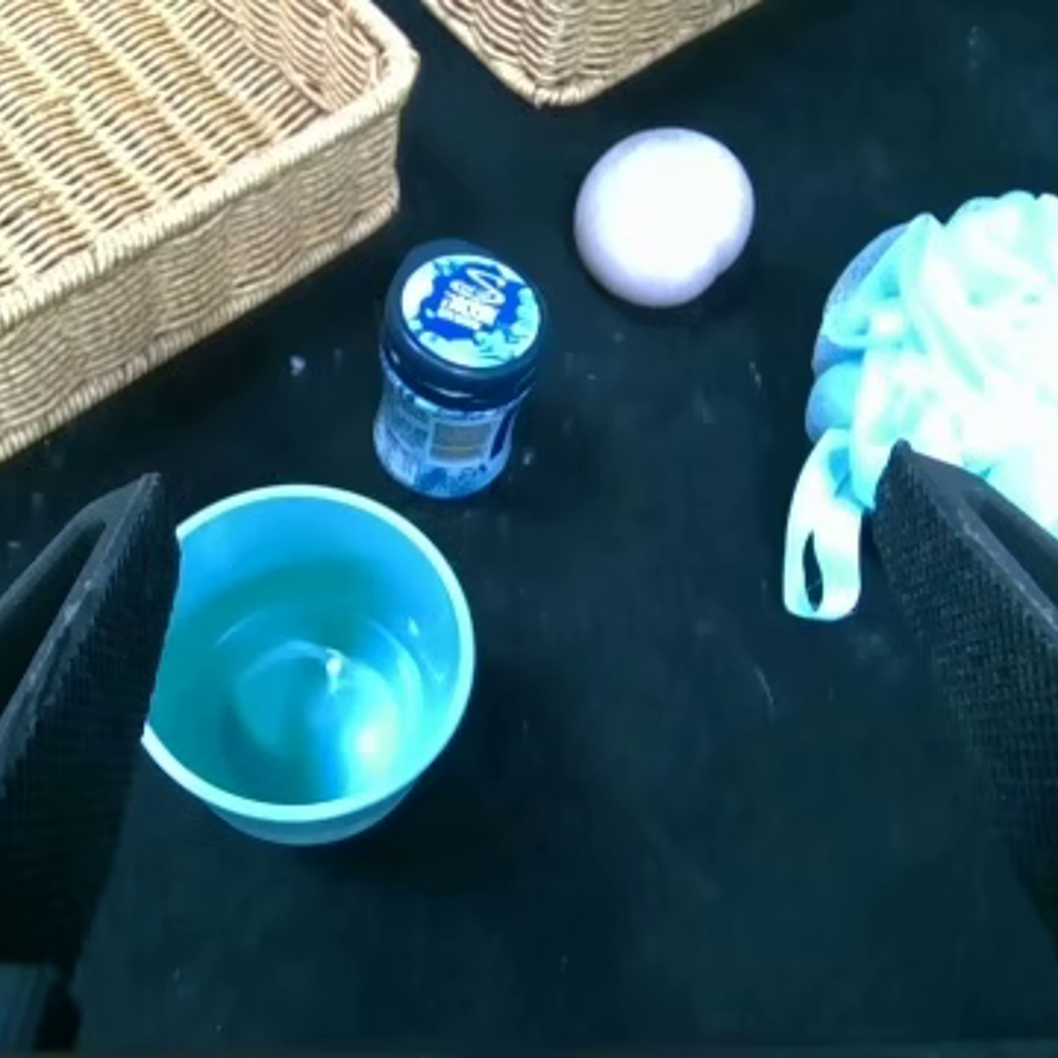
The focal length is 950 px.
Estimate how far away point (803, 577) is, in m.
0.333
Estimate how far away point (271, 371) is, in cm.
35.0
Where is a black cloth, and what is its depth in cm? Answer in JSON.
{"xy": [686, 862], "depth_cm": 29.3}
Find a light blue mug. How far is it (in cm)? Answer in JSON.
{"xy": [312, 680], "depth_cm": 29.9}
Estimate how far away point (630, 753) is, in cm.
30.5
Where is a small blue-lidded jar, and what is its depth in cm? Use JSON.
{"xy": [462, 312], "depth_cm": 27.4}
